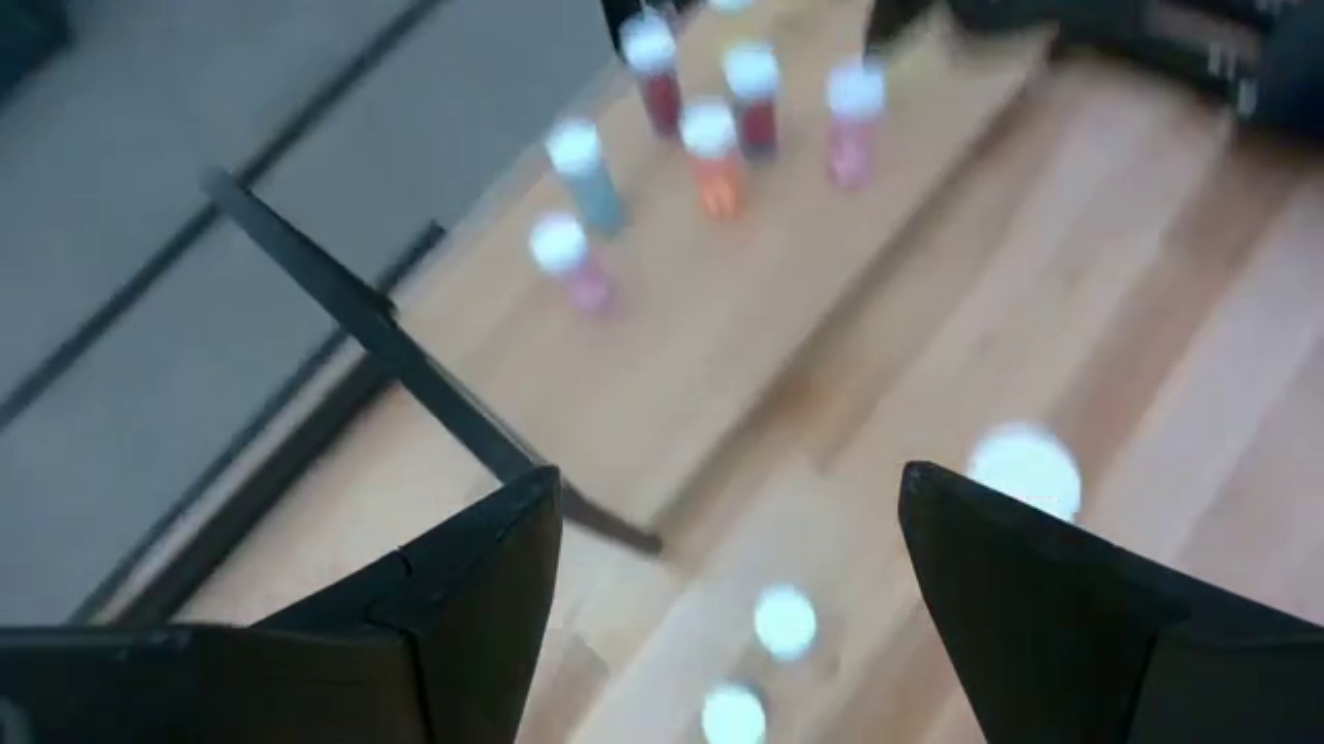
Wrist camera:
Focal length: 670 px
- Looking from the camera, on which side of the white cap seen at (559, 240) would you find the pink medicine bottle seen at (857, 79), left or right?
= right
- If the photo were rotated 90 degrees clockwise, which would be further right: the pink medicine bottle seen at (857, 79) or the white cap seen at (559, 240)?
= the pink medicine bottle
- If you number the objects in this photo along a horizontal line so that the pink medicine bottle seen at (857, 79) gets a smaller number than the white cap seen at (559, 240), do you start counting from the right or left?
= right
